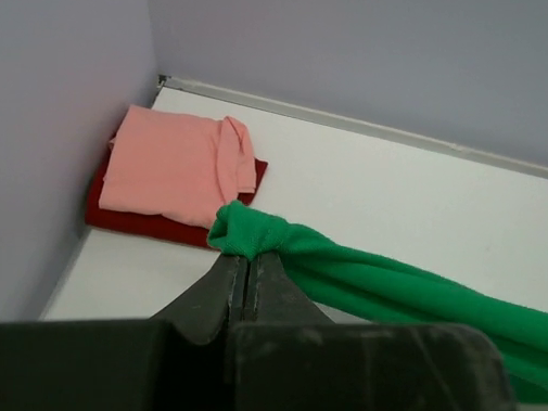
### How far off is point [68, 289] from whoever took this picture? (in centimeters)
Point [68, 289] sits about 60.2 centimeters away.

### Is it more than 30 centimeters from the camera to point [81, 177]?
yes

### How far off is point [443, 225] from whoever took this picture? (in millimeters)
I'd say 738 millimeters.

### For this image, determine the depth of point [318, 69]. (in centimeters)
That's 77.2 centimeters.

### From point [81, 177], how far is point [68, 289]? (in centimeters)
Roughly 16.8 centimeters.

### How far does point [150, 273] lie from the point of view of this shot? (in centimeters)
Somewhere near 62.7 centimeters.

